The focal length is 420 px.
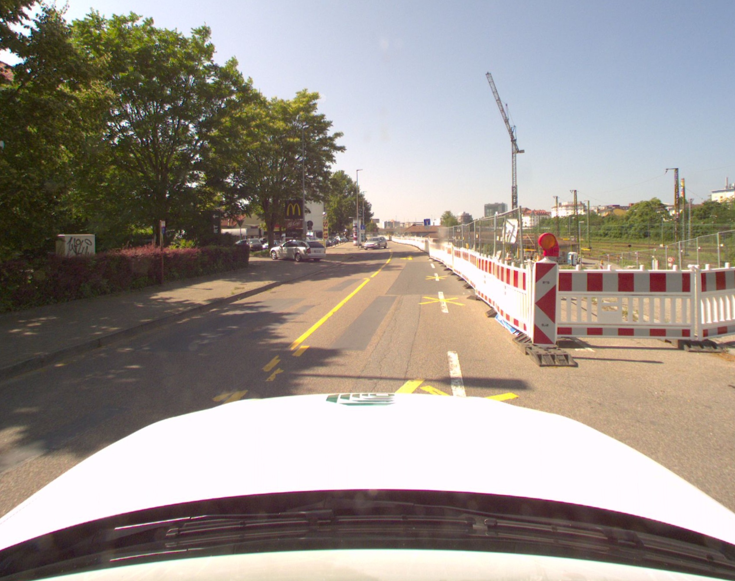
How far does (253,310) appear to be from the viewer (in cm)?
942

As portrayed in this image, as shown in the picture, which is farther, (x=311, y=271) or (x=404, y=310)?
(x=311, y=271)

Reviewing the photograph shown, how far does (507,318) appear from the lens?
276 inches

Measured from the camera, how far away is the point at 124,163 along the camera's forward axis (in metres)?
23.1

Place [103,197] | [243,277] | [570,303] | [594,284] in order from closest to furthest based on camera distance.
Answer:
[594,284], [570,303], [243,277], [103,197]

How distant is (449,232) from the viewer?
937 inches

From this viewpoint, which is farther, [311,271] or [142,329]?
[311,271]

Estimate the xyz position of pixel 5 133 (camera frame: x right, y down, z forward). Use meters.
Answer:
(-7.61, -3.23, 8.23)

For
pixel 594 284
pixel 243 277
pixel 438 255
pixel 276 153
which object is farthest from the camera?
pixel 276 153

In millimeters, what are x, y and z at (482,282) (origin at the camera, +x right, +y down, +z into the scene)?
(2550, -210, 9523)

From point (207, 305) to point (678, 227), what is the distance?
71453 mm

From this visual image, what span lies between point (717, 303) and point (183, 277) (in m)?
15.0

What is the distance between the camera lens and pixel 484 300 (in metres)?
9.52

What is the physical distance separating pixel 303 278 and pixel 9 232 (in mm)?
9863

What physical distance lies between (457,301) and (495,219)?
2.29 m

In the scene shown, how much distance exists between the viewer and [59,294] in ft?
30.8

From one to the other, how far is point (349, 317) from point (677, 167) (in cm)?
7076

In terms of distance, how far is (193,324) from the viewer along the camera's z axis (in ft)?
26.8

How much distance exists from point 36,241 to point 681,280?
41.0 ft

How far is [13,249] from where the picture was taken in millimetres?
10694

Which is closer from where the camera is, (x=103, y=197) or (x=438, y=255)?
(x=103, y=197)

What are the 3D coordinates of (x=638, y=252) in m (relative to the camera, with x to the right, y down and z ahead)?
(22.06, -3.17, 34.90)

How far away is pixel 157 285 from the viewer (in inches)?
510
